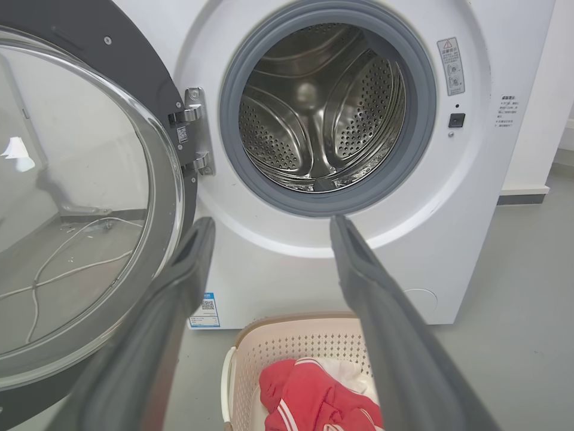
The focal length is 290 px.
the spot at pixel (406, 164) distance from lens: 0.500 m
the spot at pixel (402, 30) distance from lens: 0.399 m
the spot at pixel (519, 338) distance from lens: 0.663 m
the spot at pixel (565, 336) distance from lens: 0.656 m
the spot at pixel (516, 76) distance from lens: 0.411 m
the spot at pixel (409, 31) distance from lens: 0.400 m
